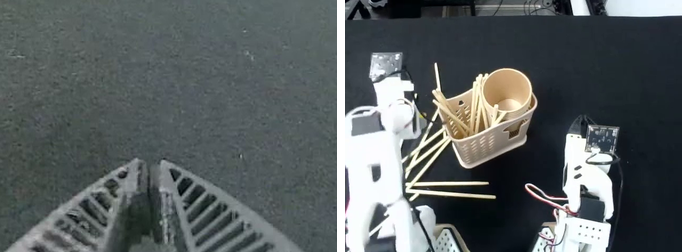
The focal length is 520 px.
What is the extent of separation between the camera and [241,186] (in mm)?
291

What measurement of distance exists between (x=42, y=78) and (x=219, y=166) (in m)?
0.128

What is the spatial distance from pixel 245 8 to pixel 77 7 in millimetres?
132

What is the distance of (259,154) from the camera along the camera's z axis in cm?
30.8

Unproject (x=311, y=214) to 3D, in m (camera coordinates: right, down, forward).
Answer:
(0.077, 0.047, 0.282)

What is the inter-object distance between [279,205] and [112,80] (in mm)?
134

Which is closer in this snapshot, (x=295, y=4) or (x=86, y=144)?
(x=86, y=144)

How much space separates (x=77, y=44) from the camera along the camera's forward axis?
0.360 m

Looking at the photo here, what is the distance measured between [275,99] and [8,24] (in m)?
0.194

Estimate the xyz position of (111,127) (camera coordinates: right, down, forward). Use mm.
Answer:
(-34, 1, 314)

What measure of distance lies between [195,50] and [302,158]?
0.111 m

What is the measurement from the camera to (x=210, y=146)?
30.9cm

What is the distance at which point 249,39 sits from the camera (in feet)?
1.251

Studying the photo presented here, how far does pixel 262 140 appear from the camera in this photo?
31.5 cm

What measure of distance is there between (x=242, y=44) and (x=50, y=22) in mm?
141

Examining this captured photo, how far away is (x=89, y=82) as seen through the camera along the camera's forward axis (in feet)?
1.105

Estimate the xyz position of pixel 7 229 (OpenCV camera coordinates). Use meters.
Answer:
(-0.078, 0.050, 0.260)

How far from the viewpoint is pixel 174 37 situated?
0.374 m

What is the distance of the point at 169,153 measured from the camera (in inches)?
11.90
